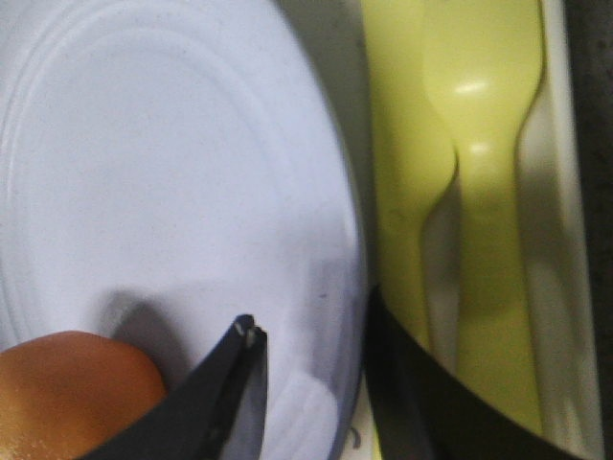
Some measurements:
From the end effector fingertips to the plate at pixel (177, 200) it is 7.8cm.
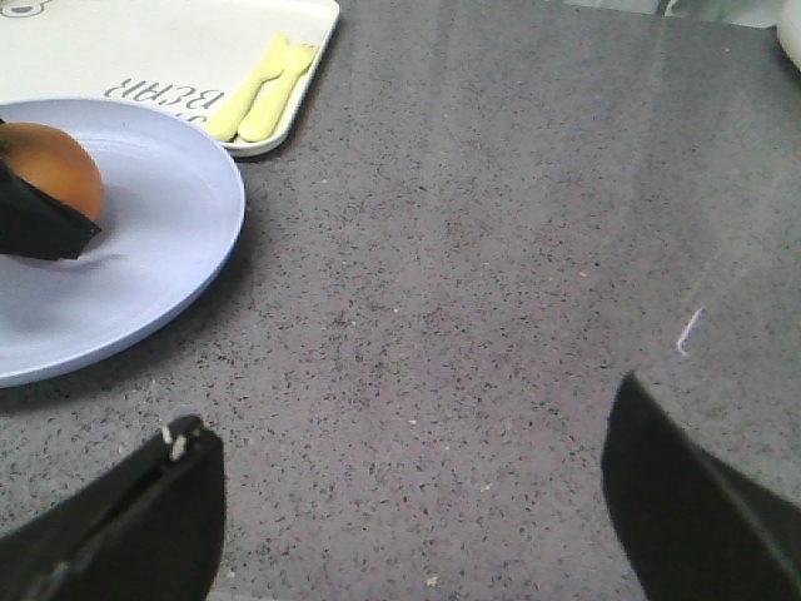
From the end effector fingertips to the plate at pixel (170, 218) it is 30.4cm.
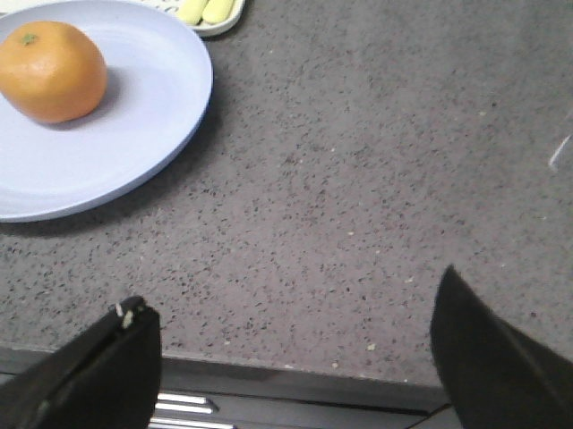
From the end effector fingertips to the plate at pixel (64, 169) it is 25.4cm.
